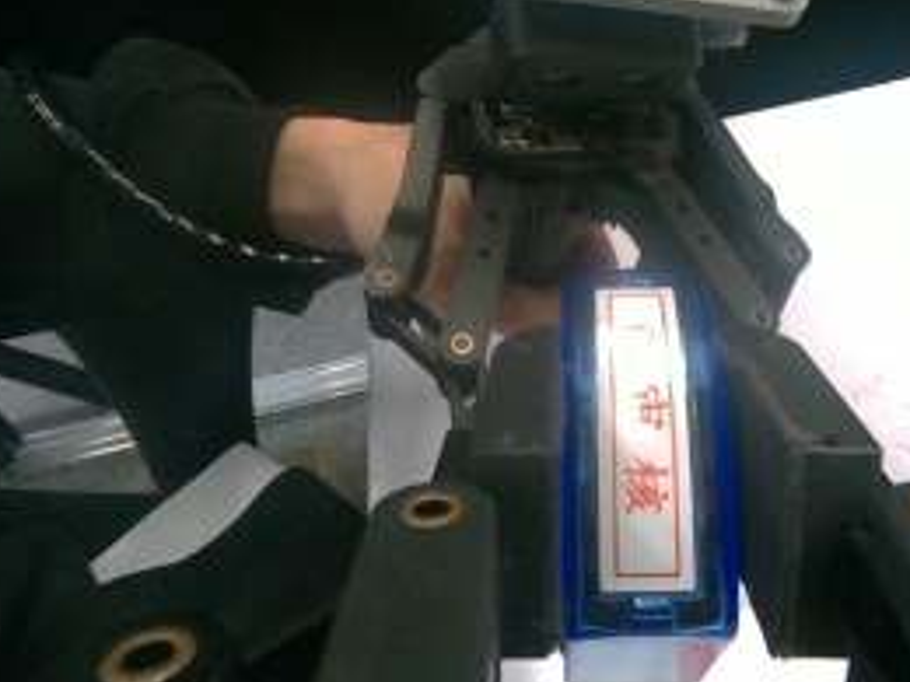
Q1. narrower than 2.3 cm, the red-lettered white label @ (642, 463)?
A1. Yep.

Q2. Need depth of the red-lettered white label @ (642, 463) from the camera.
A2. 8.6 cm.

